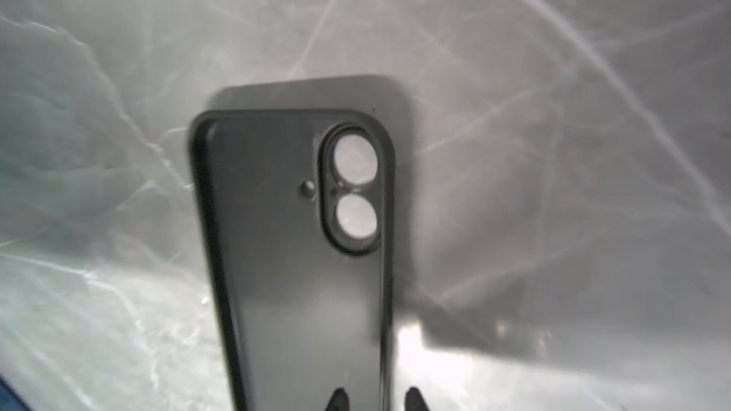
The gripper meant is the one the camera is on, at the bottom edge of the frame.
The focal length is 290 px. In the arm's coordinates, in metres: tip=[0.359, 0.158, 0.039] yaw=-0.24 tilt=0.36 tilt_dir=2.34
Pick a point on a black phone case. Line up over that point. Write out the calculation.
Black phone case: at (300, 285)
Spot straight below the gripper: (369, 403)
Offset right in the picture: about -0.037 m
Offset up in the picture: about 0.023 m
Picture right, in the arm's axes = (cos(yaw), sin(yaw)) = (cos(-0.24), sin(-0.24)) = (0.971, -0.238)
Picture up, in the arm's axes = (-sin(yaw), cos(yaw)) = (0.238, 0.971)
Move = offset right * picture right + offset up * picture up = -0.037 * (0.971, -0.238) + 0.023 * (0.238, 0.971) = (-0.030, 0.031) m
Target = tip + move = (0.359, 0.158) + (-0.030, 0.031) = (0.329, 0.189) m
Length of the move = sqrt((-0.030)^2 + 0.031^2) = 0.043 m
Lined up before the move (within 0.02 m)? 0.043 >= 0.02, so no
